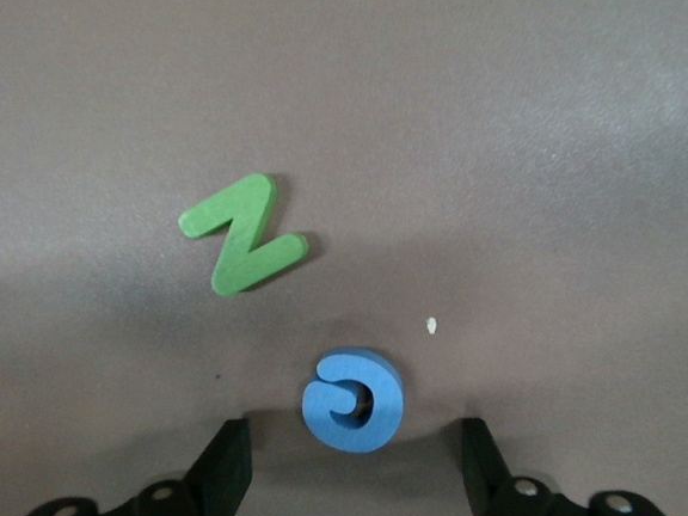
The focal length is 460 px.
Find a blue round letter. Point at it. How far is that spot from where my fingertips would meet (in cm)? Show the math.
Where the fingertips would meet: pixel (354, 434), depth ≈ 16.4 cm
Blue round letter: pixel (330, 398), depth ≈ 14.2 cm
Ahead = object depth - fingertip depth = 14.2 - 16.4 = -2.2 cm
Right of the fingertips ≈ -0.6 cm
Down from the fingertips ≈ -1.9 cm
Distance = √(ahead² + right² + down²) = √((-2.2)² + (-0.6)² + (-1.9)²) = 3.0 cm
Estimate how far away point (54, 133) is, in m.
0.149
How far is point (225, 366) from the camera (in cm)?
15.3
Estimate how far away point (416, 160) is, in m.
0.141
